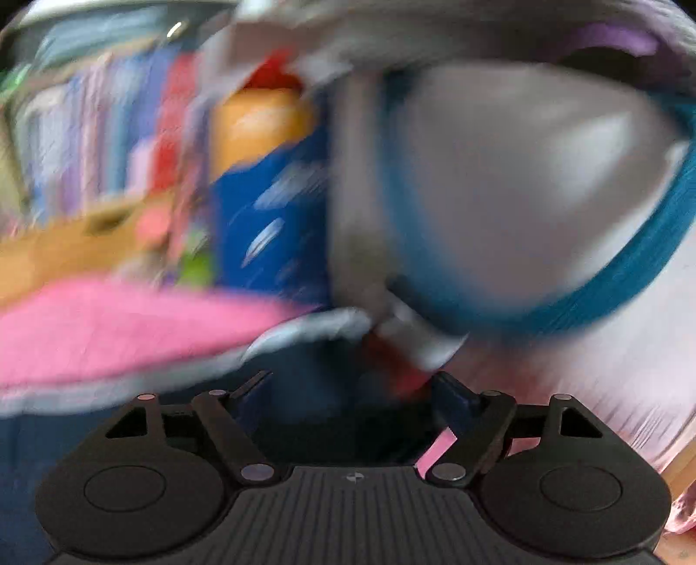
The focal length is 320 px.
Which one's further back, the spot at (483,442) or the spot at (258,286)?
Answer:
the spot at (258,286)
Pick the farther one: the spot at (555,445) or the spot at (137,75).
Answer:
the spot at (137,75)
Give me the range from the camera to the spot at (486,459).
Answer:
~6.0 centimeters
Please compute the straight-line distance between the spot at (270,140) and the spot at (555,445).
Answer:
~20.9 centimeters
Compute the depth of the spot at (270,140) in camera coordinates.
Answer:
~18.4 centimeters
What's the z-distance of the spot at (101,347) from the camera?
Answer:
~20.8 centimeters
